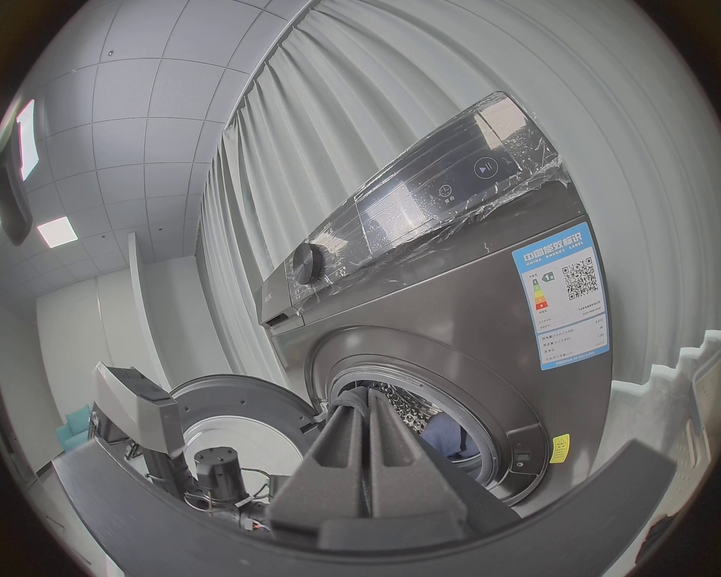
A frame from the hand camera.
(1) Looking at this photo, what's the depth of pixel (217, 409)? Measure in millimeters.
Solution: 302 mm
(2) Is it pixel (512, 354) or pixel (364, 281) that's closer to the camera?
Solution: pixel (512, 354)
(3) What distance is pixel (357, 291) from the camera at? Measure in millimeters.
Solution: 232 mm
